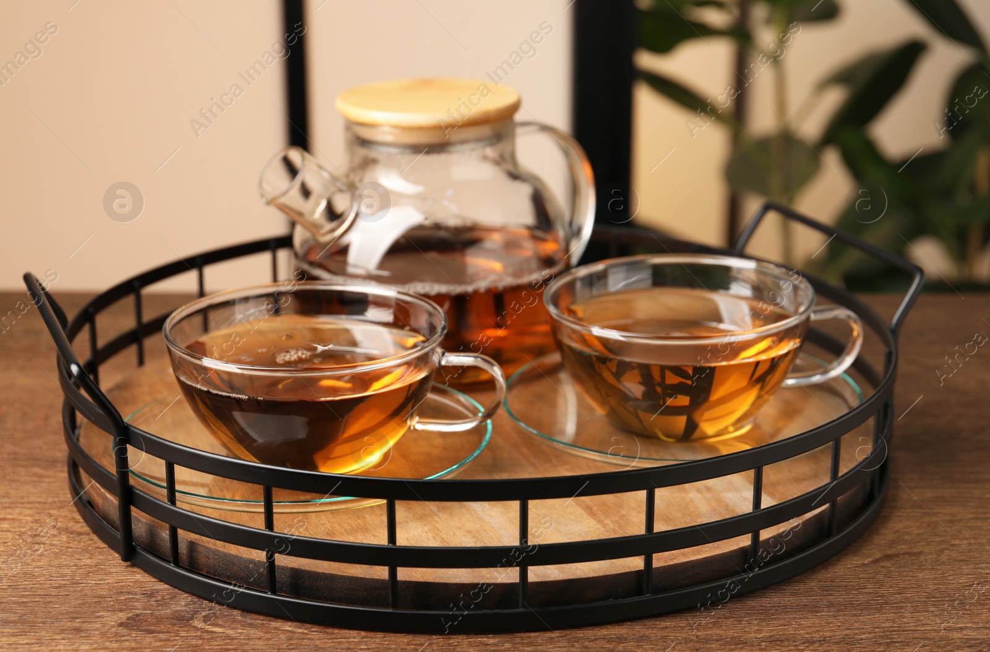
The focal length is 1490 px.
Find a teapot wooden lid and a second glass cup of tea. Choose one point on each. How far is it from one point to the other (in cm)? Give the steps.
Teapot wooden lid: at (428, 102), depth ≈ 61.9 cm
Second glass cup of tea: at (313, 370), depth ≈ 51.6 cm
Offset across the image ≈ 11.4 cm
Depth offset = 61.9 − 51.6 = 10.3 cm
Total distance = √(offset across the image² + depth offset²) = √(11.4² + 10.3²) = 15.4 cm
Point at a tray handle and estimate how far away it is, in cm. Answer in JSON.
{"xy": [851, 242], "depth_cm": 63.9}
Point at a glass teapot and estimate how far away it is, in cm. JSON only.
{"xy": [442, 210], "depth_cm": 63.4}
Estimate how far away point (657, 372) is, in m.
0.56
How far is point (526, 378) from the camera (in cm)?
64.3
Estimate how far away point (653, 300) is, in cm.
63.1
